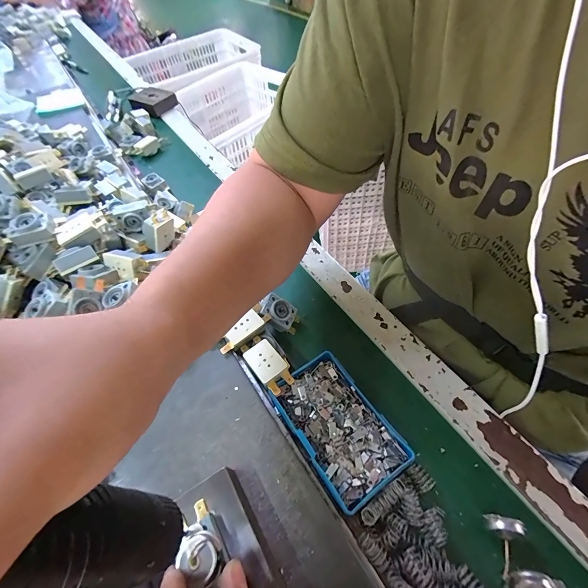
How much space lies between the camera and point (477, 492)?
25.1cm

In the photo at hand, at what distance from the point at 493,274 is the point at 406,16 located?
0.184 meters

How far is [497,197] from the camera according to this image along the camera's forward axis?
20.9 centimetres

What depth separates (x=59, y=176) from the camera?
16.79 inches

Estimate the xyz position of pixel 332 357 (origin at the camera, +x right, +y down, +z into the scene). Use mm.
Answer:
(37, 61, 302)

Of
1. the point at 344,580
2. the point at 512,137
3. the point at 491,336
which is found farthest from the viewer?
the point at 491,336

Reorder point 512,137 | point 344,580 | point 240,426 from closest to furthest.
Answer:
point 512,137
point 344,580
point 240,426

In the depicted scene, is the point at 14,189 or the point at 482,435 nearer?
the point at 482,435

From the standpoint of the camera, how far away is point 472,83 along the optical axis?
0.177 m

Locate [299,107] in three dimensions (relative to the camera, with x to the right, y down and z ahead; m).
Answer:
(0.004, -0.138, 0.231)

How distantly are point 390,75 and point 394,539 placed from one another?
0.319 meters

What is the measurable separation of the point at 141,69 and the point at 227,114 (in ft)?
1.476

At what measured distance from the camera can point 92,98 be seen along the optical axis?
3.013 ft

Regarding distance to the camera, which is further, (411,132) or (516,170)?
(411,132)

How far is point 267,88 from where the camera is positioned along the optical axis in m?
1.149

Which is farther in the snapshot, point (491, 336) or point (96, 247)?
point (96, 247)

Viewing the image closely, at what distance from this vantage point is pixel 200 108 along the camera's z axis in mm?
1127

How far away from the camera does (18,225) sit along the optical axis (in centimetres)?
31.7

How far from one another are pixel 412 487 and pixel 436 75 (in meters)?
0.296

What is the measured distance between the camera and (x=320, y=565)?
210 mm

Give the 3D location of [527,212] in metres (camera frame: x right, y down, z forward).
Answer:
(0.150, -0.052, 0.200)

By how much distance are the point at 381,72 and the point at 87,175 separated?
0.450 metres

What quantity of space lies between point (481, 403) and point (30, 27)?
154.9cm
